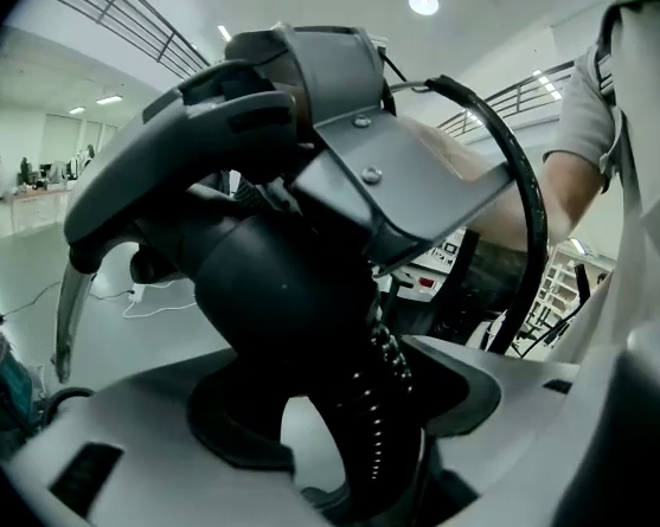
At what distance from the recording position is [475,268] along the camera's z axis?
526 millimetres

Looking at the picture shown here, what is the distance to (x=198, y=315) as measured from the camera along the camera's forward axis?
1.151 meters

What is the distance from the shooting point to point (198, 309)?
1.204 m

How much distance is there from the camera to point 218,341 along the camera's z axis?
3.357 feet

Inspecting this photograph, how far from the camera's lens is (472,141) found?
2037 mm

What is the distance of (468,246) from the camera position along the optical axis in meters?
0.500

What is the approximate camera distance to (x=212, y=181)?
9.908 feet

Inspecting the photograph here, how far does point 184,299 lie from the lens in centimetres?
123.6
